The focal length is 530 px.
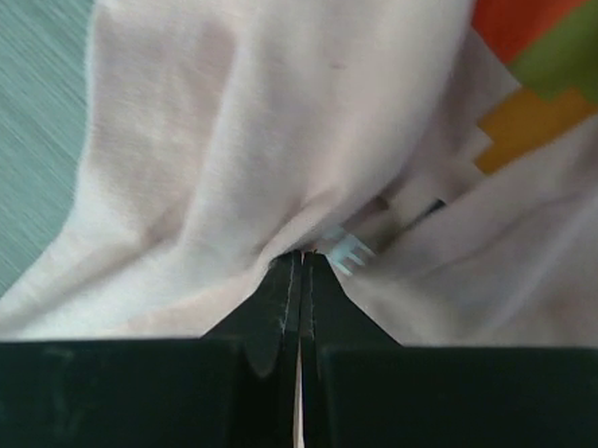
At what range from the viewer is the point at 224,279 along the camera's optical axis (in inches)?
6.17

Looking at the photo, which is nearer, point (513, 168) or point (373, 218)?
point (513, 168)

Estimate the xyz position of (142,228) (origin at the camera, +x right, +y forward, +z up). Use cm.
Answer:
(-4.7, 15.8, -0.1)

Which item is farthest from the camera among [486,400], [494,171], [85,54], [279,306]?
[85,54]

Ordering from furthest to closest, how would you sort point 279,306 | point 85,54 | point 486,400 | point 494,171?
1. point 85,54
2. point 494,171
3. point 279,306
4. point 486,400

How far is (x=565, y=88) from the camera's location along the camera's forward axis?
110 millimetres

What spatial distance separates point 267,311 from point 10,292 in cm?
17.2

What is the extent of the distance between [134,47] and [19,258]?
0.130 m

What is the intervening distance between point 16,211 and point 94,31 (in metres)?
0.104

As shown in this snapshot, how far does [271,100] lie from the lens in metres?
0.121

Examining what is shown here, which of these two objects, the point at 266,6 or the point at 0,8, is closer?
the point at 266,6

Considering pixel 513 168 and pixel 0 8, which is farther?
pixel 0 8

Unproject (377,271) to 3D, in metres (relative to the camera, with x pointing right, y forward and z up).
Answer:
(0.021, 0.141, -0.012)

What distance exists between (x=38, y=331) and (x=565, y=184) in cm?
19.6

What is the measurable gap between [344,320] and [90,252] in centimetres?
11.9

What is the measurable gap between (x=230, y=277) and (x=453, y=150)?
0.238 feet

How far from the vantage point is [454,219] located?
0.125m

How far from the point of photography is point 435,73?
109 mm

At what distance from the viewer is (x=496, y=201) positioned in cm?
11.9

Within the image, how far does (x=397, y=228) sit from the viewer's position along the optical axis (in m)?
0.137

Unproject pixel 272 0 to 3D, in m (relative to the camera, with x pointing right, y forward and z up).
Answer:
(-0.006, 0.113, 0.049)

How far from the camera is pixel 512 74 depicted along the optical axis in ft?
0.373

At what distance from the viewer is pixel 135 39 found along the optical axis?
13.8 cm
